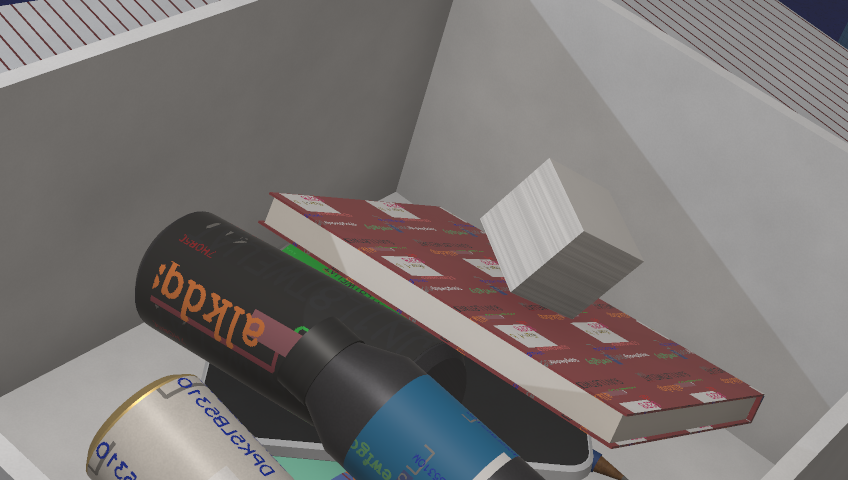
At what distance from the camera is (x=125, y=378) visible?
0.66m

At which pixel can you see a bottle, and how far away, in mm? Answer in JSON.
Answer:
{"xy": [390, 413], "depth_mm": 482}

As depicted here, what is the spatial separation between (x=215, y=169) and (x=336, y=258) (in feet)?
0.38

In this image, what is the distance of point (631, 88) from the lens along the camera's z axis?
70.1cm

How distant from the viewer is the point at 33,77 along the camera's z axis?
21.12 inches

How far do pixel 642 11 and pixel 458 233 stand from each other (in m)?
0.48

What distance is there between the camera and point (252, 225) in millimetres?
722

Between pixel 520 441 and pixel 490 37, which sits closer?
pixel 520 441

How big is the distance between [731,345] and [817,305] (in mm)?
54

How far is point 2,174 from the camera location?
0.55m

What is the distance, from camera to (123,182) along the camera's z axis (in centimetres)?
61.7

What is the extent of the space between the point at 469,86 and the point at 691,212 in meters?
0.14

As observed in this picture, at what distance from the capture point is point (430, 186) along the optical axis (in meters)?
0.81

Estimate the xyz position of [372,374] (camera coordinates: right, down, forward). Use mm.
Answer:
(-17, 45, 489)

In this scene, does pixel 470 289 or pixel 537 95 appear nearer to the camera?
pixel 470 289

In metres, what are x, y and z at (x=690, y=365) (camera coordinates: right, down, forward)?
(0.108, 0.051, 0.597)

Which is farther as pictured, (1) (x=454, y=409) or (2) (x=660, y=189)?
(2) (x=660, y=189)

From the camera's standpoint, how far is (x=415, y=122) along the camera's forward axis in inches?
31.32
